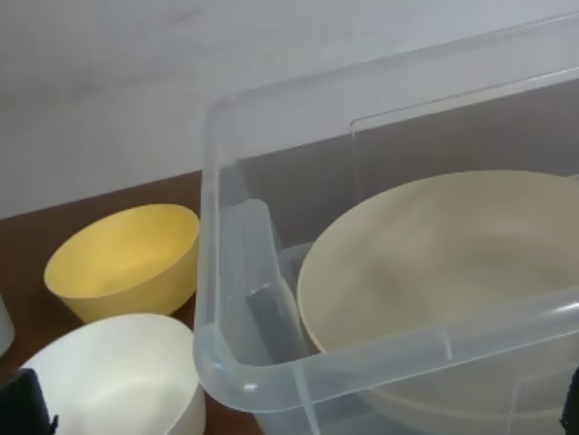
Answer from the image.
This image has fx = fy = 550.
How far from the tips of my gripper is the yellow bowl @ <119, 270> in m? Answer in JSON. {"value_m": 0.382}
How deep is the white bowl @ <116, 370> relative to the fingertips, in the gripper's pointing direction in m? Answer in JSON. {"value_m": 0.187}
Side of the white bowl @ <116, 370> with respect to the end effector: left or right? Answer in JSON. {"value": "left"}
